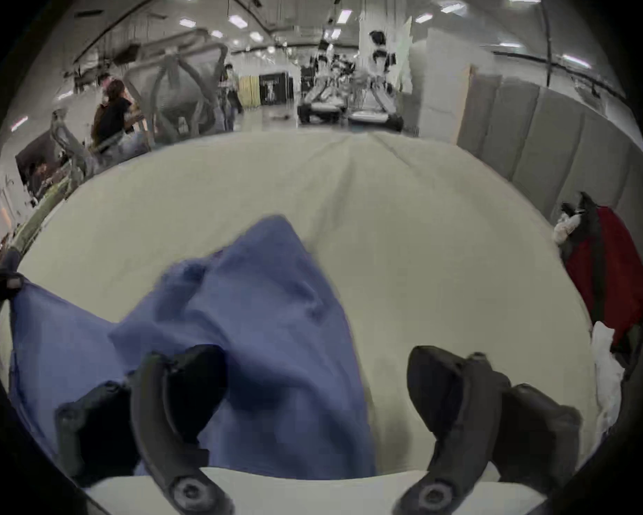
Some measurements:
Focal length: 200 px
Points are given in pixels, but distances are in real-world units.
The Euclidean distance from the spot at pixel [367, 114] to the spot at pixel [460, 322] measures 2633 millimeters.
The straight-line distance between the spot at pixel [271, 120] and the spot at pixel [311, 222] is 4135 millimeters.
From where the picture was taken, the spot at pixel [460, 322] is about 129 millimeters away.
